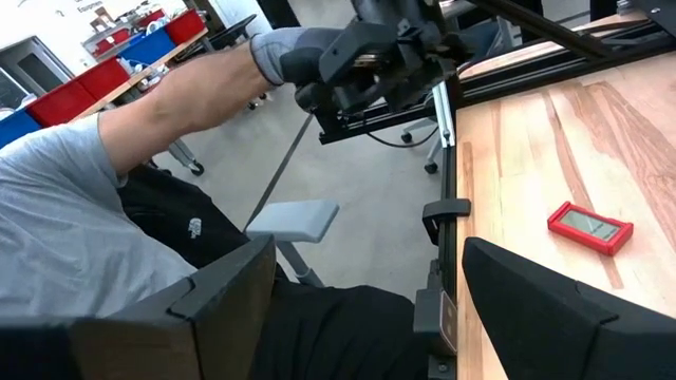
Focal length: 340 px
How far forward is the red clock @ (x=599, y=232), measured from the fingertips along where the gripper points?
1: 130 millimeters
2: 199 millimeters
2
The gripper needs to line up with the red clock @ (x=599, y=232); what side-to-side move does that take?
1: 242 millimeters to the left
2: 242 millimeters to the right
2
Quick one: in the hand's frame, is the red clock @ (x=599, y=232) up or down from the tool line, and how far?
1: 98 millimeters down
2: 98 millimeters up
1
